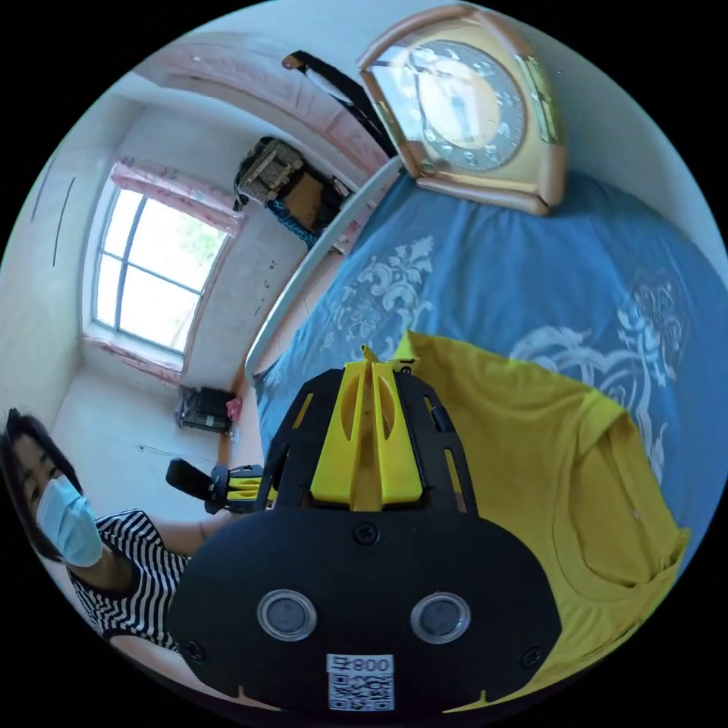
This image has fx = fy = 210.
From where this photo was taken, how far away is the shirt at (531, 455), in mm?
207
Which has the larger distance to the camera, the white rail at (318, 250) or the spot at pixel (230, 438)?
spot at pixel (230, 438)
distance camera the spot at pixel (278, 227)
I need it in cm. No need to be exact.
251
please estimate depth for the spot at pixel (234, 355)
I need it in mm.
3727
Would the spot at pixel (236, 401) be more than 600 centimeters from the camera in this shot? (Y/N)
N
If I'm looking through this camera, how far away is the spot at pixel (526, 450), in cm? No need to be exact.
21
